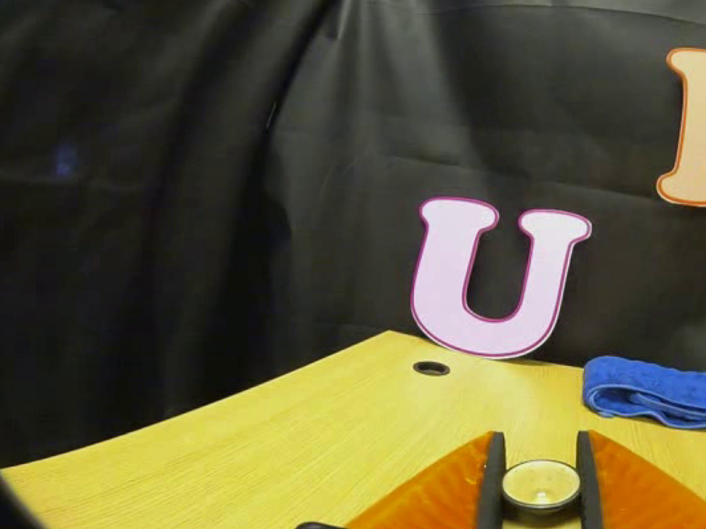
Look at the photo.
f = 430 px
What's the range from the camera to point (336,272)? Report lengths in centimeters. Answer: Approx. 75.5 cm
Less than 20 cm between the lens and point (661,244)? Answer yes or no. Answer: No
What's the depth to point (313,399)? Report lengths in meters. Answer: Approx. 0.452 m
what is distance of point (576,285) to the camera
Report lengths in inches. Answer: Approx. 22.7 in
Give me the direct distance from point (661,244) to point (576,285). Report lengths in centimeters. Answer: Approx. 15.1 cm
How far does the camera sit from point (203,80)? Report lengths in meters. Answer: Approx. 0.581 m
